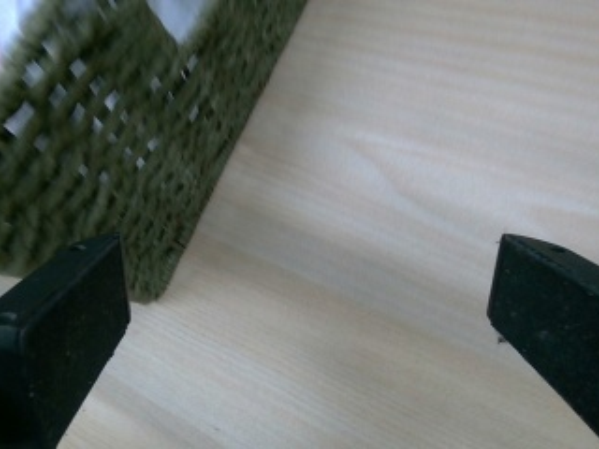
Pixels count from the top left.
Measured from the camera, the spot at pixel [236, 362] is 18.3 centimeters away.
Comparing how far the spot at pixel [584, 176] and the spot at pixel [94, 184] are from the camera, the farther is the spot at pixel [584, 176].
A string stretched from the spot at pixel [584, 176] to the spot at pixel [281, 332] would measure 14.6 centimeters.
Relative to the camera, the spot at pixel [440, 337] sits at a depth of 17.2 centimeters.
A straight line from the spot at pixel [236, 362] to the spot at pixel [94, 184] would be 10.1 centimeters long.
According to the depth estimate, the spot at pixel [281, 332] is 18.3 centimeters from the camera.
